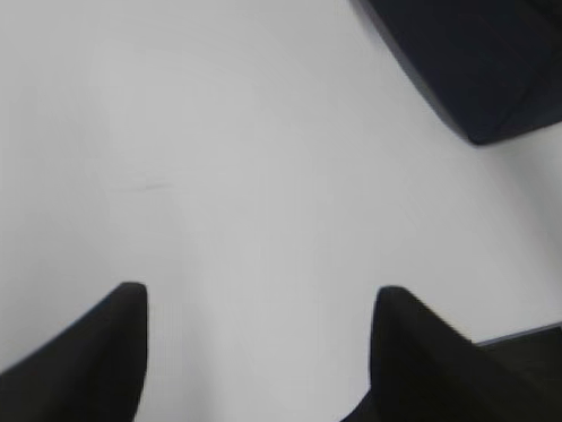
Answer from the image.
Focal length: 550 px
1. Estimate the camera's range to point (x=473, y=266).
(A) 78.6 centimeters (B) 20.1 centimeters (C) 39.7 centimeters
(C)
2. As seen in the photo, which lies farther from the camera: point (x=197, y=35) or point (x=296, y=402)?
(A) point (x=197, y=35) (B) point (x=296, y=402)
(A)
3. How far is point (x=28, y=226) from point (x=144, y=13)?
(A) 91.6 centimeters (B) 46.4 centimeters (C) 23.4 centimeters
(C)
4. Need the farther of point (x=28, y=226) and point (x=144, y=13) from the camera.
(A) point (x=28, y=226) (B) point (x=144, y=13)
(B)
